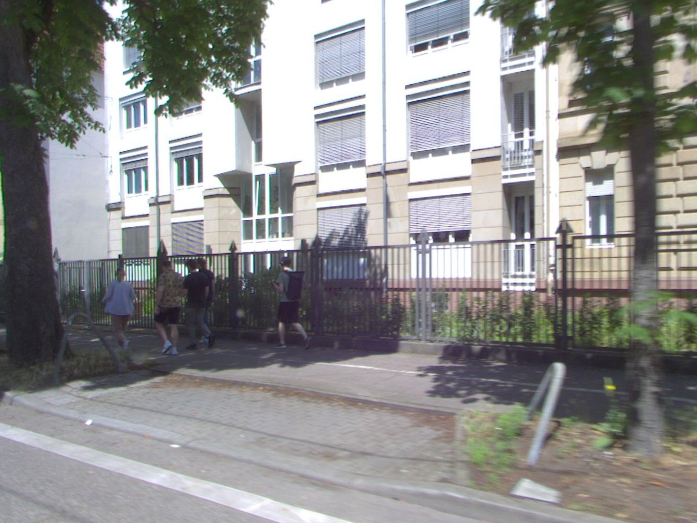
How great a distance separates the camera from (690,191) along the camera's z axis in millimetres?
11512

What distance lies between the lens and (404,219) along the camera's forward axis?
54.0 ft

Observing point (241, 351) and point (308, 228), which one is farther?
point (308, 228)

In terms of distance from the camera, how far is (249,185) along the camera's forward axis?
2306 cm

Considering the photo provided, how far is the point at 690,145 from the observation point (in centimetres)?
375

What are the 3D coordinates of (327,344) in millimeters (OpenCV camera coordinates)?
(-409, 1623, 10534)

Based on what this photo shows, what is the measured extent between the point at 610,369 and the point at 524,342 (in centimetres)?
256

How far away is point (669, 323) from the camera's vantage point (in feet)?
10.6

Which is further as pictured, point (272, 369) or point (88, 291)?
point (88, 291)

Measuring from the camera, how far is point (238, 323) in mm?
12405

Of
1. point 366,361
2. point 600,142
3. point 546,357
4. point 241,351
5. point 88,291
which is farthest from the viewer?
point 88,291

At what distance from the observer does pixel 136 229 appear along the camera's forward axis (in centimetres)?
2540

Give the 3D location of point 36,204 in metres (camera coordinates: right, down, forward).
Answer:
(-4.98, -0.87, 8.90)

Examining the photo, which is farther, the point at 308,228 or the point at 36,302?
the point at 308,228

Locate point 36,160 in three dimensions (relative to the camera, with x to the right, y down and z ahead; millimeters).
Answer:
(-4992, -1557, 8962)

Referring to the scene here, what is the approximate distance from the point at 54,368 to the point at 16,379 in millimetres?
474

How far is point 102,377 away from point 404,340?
5306 mm

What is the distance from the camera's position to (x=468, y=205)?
49.9 ft

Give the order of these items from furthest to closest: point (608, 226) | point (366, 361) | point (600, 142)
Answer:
1. point (608, 226)
2. point (366, 361)
3. point (600, 142)

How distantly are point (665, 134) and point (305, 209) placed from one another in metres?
15.7

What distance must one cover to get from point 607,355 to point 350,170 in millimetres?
12016

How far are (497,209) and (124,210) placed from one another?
18710 mm

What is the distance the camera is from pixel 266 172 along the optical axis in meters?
21.0
